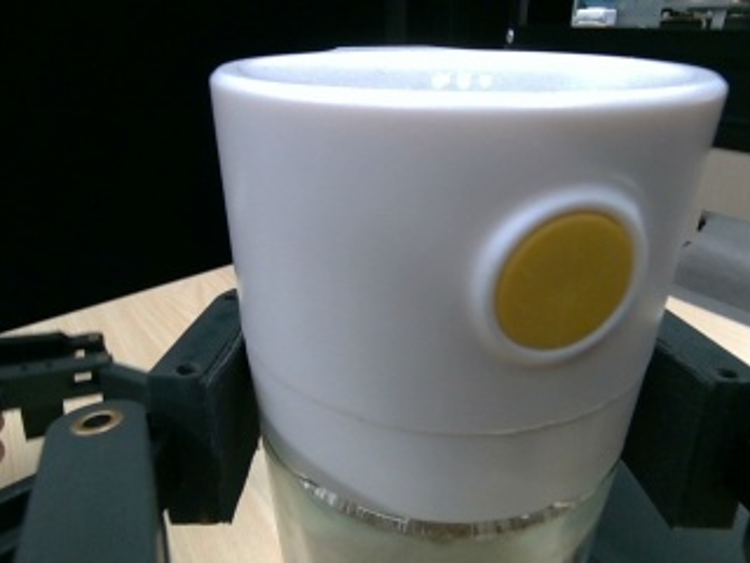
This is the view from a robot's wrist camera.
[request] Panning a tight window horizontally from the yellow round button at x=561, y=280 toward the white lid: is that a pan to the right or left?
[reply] left
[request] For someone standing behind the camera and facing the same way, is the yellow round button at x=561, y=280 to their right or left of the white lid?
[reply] right
